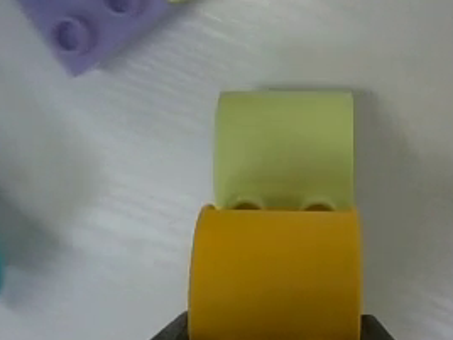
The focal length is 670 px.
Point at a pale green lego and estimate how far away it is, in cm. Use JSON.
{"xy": [283, 144], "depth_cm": 15.2}
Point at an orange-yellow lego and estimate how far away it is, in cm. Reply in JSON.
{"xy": [276, 273], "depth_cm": 12.4}
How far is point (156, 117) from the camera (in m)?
0.187
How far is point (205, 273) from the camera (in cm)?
12.4
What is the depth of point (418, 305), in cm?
20.5
